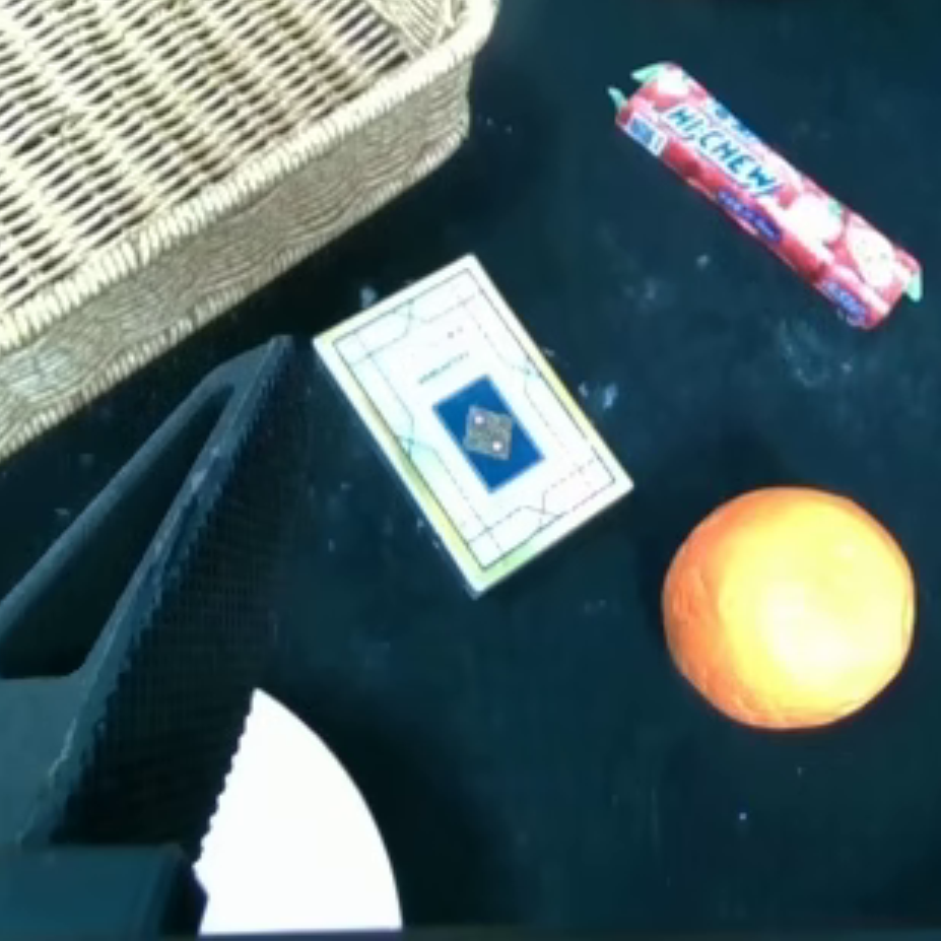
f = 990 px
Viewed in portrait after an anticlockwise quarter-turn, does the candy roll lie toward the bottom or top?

top

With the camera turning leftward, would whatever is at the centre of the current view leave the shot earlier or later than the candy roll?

later

